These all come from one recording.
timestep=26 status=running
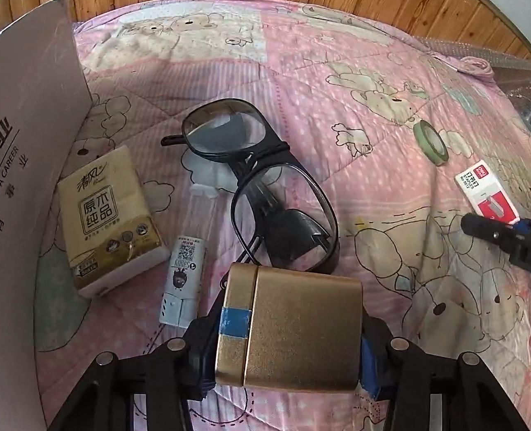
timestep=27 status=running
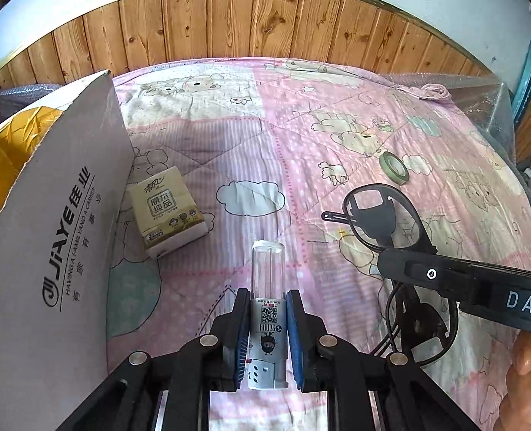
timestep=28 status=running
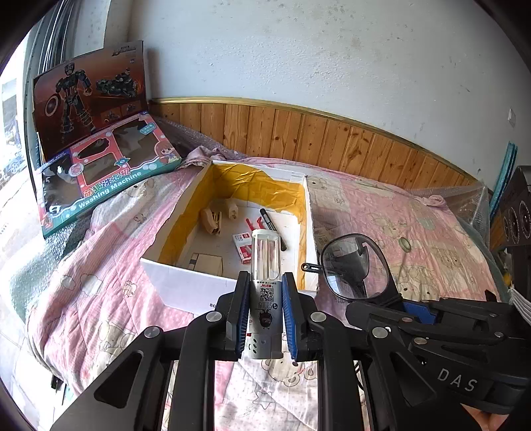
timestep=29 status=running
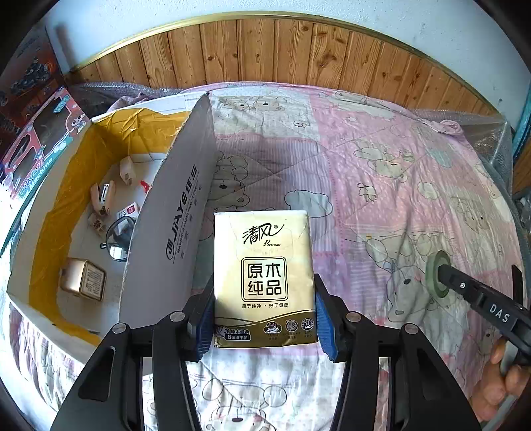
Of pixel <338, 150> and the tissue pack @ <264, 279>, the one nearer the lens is the tissue pack @ <264, 279>.
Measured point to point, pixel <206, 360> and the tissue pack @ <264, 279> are 15.1 cm apart.
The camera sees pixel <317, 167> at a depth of 31.1 cm.
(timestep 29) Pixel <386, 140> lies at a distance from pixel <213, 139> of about 36.9 cm.
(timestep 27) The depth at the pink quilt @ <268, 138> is 28.5 cm.
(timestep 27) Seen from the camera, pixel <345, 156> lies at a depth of 28.3 cm.
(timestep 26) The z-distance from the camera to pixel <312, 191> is 16.4 cm.
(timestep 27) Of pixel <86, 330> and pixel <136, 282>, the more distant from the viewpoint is pixel <136, 282>.
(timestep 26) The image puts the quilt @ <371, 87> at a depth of 24.6 cm.
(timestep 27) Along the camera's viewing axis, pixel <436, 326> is 10.8 cm out.
